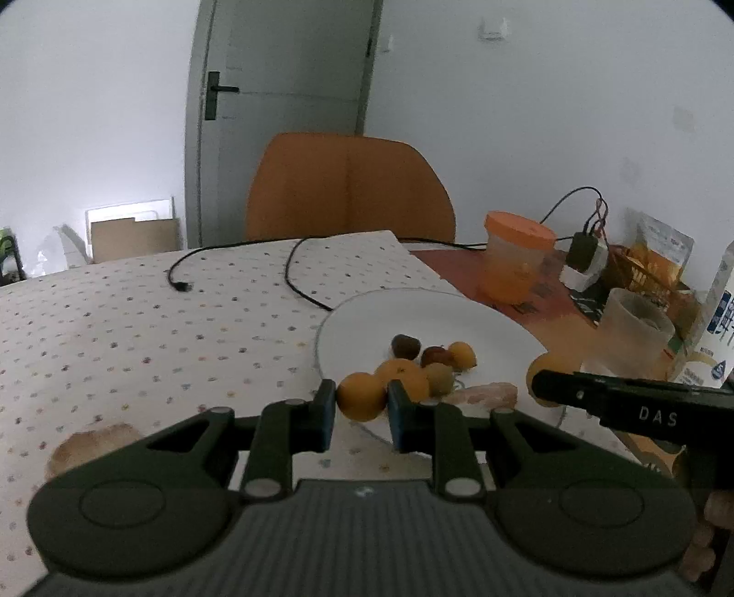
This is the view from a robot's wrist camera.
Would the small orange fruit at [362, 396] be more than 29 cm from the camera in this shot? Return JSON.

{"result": false}

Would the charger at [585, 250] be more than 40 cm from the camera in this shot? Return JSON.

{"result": true}

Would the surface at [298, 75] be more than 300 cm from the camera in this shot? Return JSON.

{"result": false}

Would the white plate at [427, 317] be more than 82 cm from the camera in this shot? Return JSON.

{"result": false}

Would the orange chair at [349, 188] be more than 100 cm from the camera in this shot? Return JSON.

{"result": false}

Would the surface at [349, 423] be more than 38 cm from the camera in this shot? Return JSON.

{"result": false}

